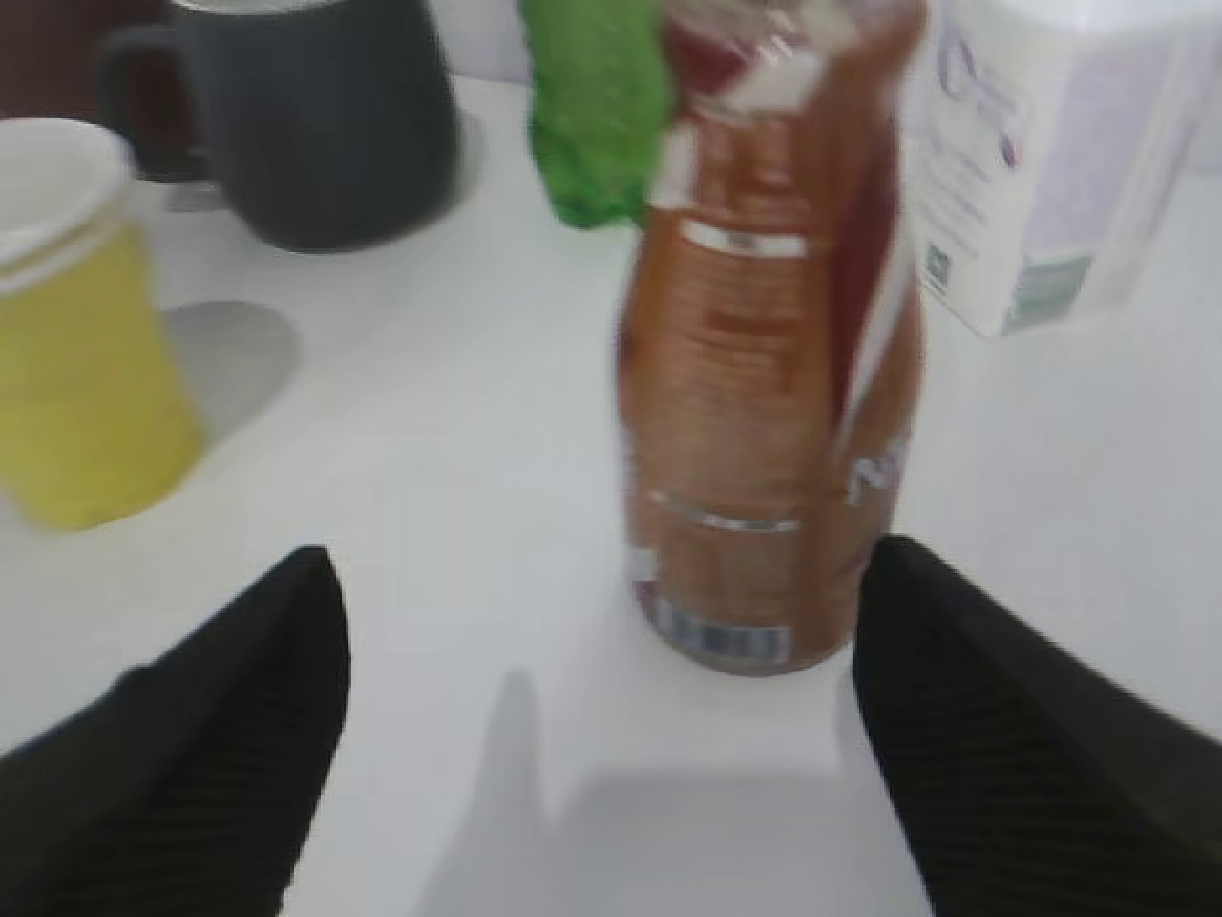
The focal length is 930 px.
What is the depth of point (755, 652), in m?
0.17
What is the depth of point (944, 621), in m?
0.10
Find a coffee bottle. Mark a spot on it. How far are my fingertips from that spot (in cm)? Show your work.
Where the fingertips would meet: at (606, 620), depth ≈ 12.1 cm
Coffee bottle: at (776, 365), depth ≈ 12.9 cm
Ahead = object depth − fingertip depth = 12.9 − 12.1 = 0.8 cm
Right of the fingertips ≈ 2.3 cm
Down from the fingertips ≈ -3.3 cm
Total distance = √(ahead² + right² + down²) = √(0.8² + 2.3² + (-3.3)²) = 4.1 cm
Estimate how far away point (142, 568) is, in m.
0.21
